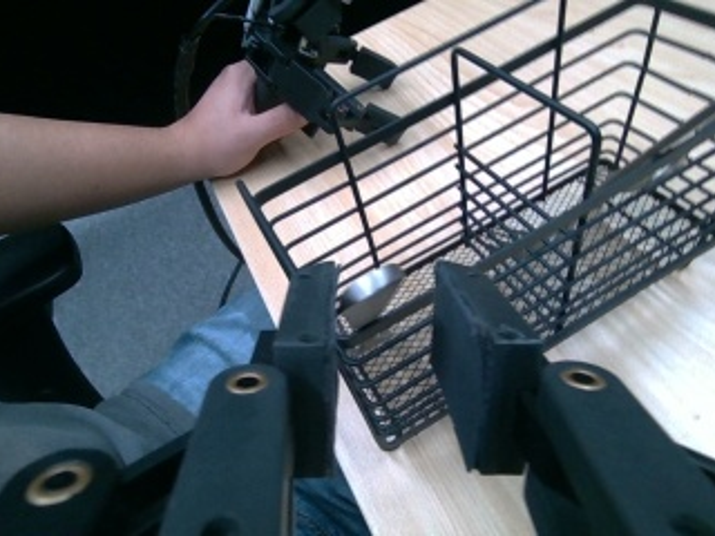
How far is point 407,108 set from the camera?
415mm

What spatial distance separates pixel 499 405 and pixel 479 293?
22mm

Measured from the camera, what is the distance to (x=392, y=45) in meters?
0.477

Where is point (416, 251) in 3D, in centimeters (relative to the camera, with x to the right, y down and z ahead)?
(3.8, -1.1, 31.8)

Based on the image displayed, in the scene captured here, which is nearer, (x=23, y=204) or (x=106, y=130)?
(x=23, y=204)

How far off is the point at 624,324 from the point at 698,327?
0.034m

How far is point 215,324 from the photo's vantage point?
0.384m

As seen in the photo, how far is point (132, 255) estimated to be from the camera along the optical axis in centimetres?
134.8

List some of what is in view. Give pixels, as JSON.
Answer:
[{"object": "basket", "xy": [544, 211]}]

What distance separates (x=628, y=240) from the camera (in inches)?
11.37

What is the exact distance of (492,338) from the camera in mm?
75

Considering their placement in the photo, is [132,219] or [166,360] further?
[132,219]

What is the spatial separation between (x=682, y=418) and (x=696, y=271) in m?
0.087

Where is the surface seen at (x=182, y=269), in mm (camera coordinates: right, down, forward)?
(-468, 3, 1285)

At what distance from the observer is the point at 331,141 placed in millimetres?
409

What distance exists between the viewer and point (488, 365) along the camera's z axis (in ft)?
0.249

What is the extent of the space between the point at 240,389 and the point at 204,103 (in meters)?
0.364

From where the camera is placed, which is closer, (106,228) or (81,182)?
(81,182)
